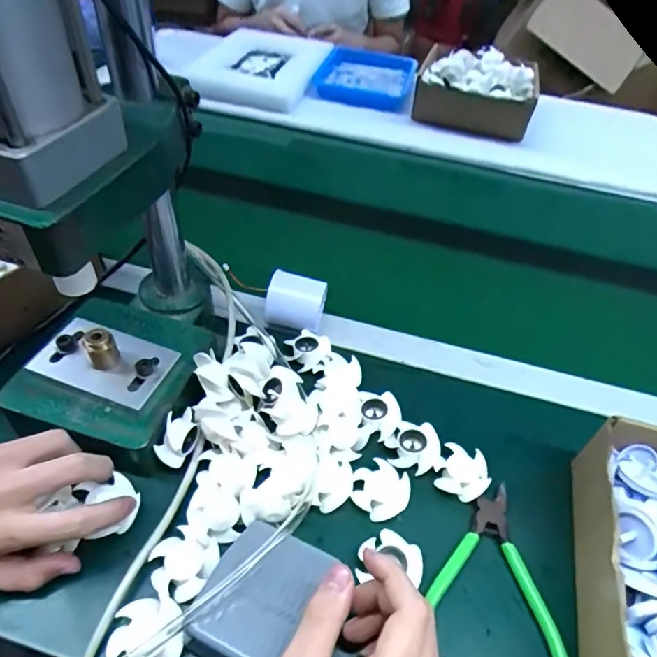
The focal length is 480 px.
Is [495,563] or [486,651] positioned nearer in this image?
[486,651]

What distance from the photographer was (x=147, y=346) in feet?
1.28

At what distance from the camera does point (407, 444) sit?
0.40 metres

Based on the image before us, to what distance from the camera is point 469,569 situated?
1.134 ft

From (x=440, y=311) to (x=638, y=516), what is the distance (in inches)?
12.35

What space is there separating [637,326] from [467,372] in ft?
0.77

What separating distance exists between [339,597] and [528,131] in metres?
0.75

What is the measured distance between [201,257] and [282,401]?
0.16 m

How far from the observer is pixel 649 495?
13.28 inches

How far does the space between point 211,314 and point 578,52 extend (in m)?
1.44

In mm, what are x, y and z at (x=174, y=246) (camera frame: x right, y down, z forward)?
(-142, -76, 444)

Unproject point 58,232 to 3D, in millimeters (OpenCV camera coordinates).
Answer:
(-134, -48, 240)

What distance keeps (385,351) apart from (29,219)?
337 millimetres

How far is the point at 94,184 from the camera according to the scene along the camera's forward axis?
0.796 feet

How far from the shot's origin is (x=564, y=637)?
0.32 meters

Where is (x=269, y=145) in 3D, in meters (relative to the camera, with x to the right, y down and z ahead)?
(-0.095, -0.293, 0.775)

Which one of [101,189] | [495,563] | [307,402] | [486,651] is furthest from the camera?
[307,402]

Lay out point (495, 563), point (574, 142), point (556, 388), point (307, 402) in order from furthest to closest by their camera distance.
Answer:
point (574, 142)
point (556, 388)
point (307, 402)
point (495, 563)

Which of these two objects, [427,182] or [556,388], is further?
[427,182]

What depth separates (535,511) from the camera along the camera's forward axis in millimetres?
383

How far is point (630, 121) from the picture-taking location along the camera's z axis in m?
0.79

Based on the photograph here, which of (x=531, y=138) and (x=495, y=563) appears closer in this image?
(x=495, y=563)

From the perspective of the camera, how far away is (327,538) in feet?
1.16
